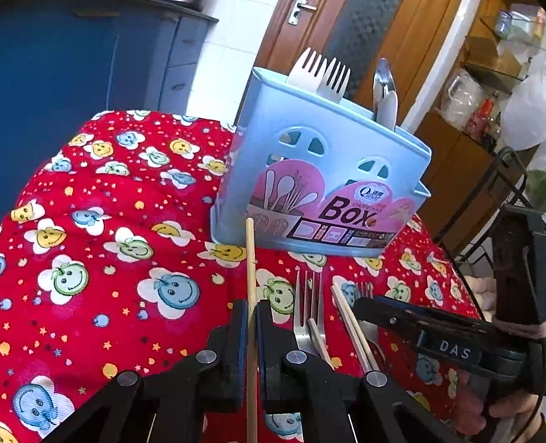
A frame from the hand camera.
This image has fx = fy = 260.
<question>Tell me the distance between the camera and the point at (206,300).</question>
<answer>15.4 cm.</answer>
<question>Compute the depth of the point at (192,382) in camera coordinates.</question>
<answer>5.8 cm.</answer>
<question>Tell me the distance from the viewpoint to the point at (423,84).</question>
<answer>110.3 cm.</answer>
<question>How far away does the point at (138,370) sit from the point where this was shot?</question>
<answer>11.0 cm.</answer>
